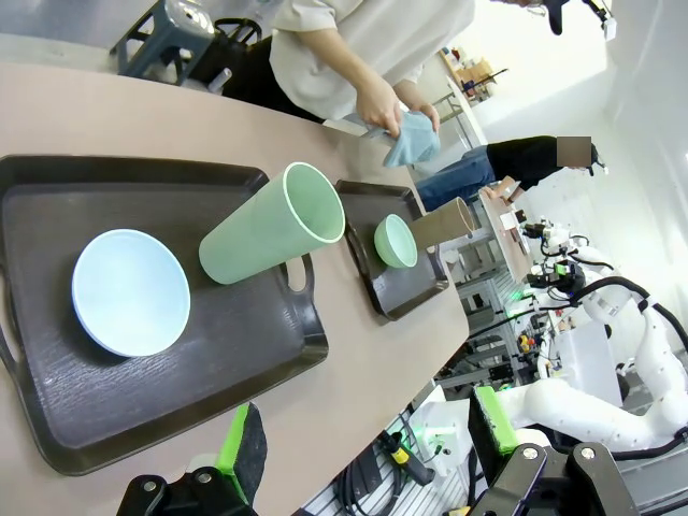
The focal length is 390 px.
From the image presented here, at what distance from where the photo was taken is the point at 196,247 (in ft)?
1.487

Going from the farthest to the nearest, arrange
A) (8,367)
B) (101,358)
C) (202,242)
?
(202,242) > (101,358) > (8,367)

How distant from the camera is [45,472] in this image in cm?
22.0

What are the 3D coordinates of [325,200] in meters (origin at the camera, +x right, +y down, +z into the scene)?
(-0.014, -0.071, 0.417)

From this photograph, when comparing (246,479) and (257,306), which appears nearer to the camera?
(246,479)

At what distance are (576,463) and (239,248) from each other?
1.217ft

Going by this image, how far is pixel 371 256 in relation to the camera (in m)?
0.770

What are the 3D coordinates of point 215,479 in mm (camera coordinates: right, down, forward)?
(-32, 56, 89)

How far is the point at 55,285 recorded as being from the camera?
0.934ft

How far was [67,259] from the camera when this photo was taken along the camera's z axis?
0.303m

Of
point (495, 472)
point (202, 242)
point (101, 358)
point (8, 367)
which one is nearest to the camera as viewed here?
point (495, 472)

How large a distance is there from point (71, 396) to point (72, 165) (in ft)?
0.739

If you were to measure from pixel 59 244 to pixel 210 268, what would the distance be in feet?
0.593

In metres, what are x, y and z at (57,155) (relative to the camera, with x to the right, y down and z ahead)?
(-0.277, -0.110, 0.305)

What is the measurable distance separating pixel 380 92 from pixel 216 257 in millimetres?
489

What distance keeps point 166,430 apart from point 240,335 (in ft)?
0.538

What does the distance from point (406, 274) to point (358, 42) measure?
538 millimetres

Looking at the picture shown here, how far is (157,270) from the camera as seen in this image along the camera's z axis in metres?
0.348

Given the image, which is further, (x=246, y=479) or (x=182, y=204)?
(x=182, y=204)

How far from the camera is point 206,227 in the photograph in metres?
0.480

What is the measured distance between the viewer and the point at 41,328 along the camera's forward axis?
261 millimetres

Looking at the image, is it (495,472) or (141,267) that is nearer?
(495,472)

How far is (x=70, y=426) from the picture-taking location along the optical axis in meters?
0.254
